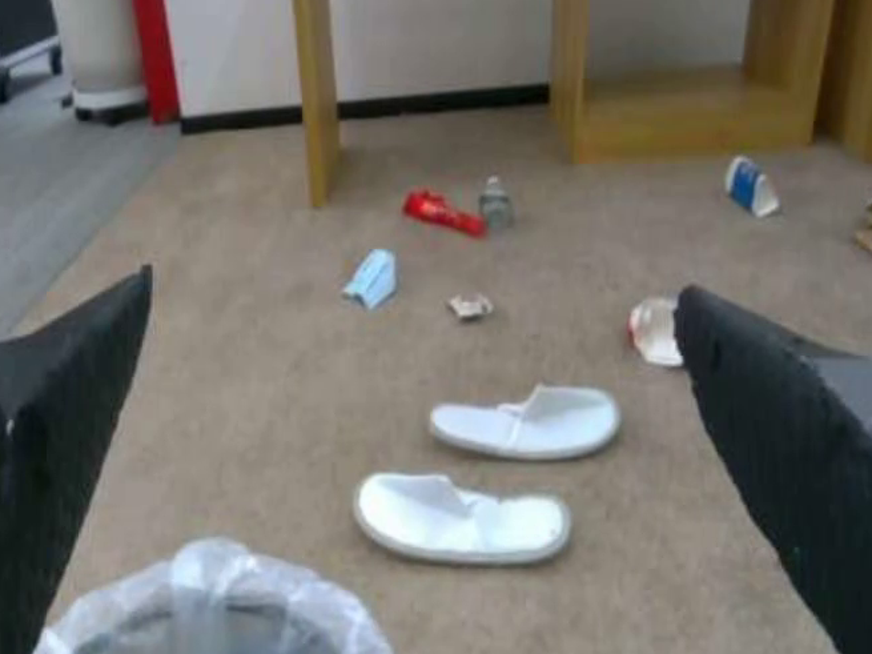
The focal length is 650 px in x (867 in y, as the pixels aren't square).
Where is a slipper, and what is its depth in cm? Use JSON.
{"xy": [421, 517], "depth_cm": 78.8}
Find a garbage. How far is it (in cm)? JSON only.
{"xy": [750, 187], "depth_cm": 134.5}
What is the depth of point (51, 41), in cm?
311.2
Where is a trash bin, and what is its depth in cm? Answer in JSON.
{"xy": [221, 633], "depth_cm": 41.7}
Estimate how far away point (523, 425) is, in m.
0.891
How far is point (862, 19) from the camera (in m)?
1.497
